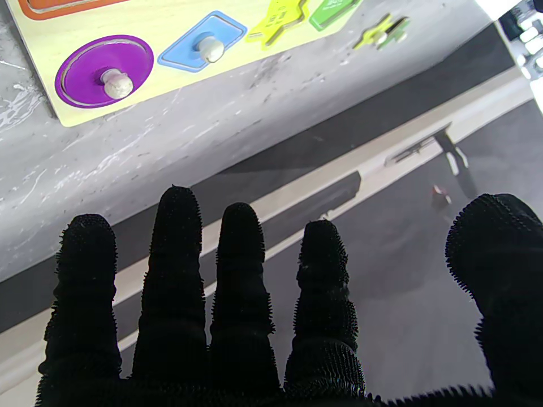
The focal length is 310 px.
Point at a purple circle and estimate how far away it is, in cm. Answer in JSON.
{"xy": [120, 52], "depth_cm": 14.2}
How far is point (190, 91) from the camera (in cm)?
22.2
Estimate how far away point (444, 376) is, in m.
0.620
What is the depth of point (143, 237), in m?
0.482
